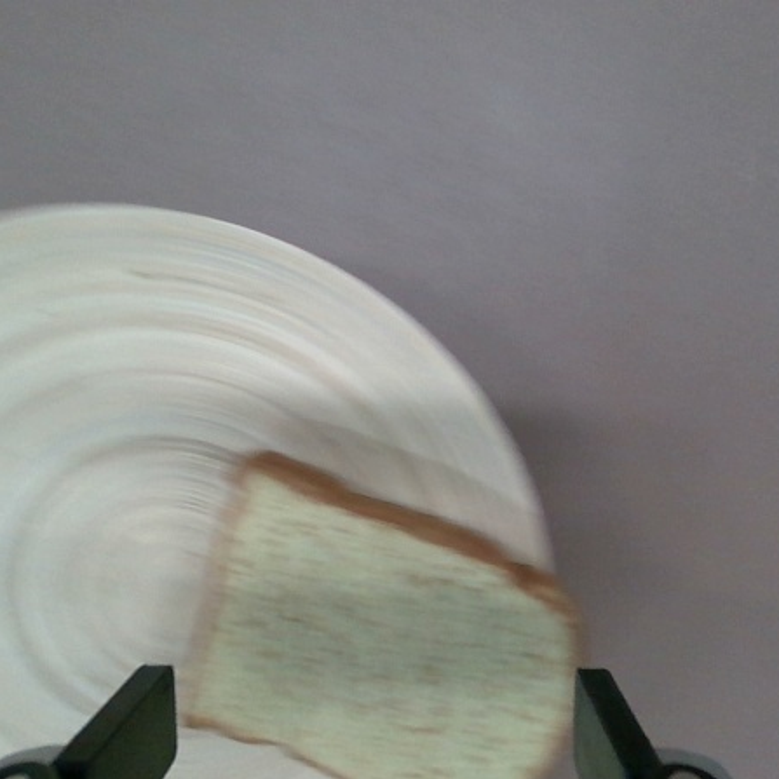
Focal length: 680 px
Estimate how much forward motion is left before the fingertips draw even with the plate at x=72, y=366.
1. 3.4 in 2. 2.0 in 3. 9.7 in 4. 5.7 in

1.

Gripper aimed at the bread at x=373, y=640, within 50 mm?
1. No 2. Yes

2.

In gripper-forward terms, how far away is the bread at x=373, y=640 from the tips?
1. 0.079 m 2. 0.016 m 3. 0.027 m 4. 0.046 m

1.

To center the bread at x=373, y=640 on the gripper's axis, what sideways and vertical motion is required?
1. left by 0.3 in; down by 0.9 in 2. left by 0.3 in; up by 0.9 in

1.

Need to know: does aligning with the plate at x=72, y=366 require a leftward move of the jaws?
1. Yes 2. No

1.

